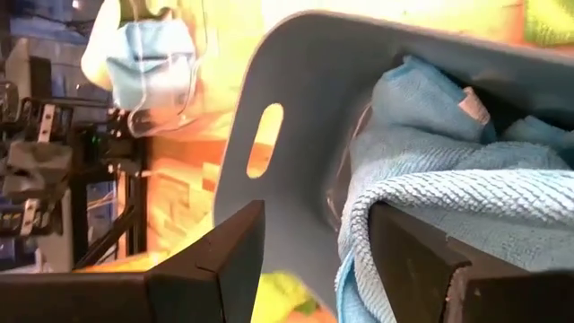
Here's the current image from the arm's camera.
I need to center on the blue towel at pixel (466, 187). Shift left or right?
Right
